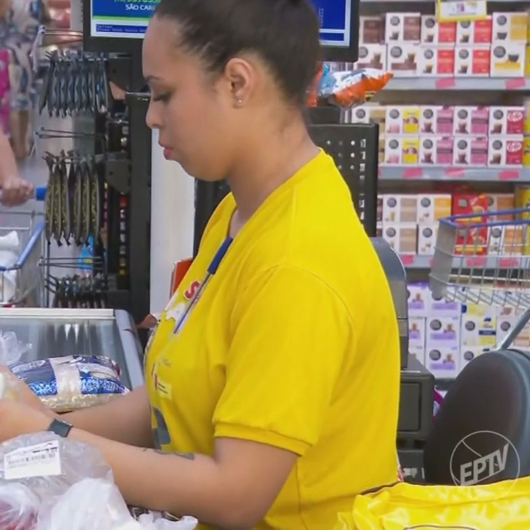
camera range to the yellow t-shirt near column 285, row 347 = 2.13 m
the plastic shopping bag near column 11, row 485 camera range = 2.08 m
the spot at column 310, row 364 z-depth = 2.14 m
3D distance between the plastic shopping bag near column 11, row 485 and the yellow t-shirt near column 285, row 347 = 0.38 m
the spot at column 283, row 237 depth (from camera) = 2.19 m
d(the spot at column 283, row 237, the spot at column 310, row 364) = 0.17 m
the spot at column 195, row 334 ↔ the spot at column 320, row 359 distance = 0.21 m
